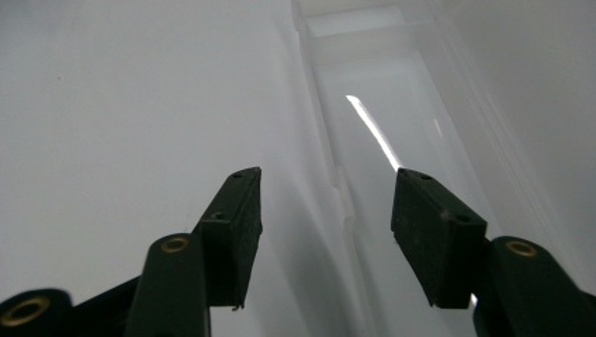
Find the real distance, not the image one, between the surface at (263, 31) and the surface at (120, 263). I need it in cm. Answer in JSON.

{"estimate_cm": 15.1}

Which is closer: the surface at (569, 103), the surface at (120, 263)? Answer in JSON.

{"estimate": "surface at (120, 263)"}

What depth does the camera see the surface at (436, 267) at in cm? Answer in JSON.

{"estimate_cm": 7.6}

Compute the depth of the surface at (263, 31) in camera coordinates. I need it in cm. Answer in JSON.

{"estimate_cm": 19.1}

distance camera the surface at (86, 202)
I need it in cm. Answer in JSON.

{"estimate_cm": 14.8}

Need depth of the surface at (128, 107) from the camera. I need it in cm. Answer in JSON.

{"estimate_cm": 17.1}

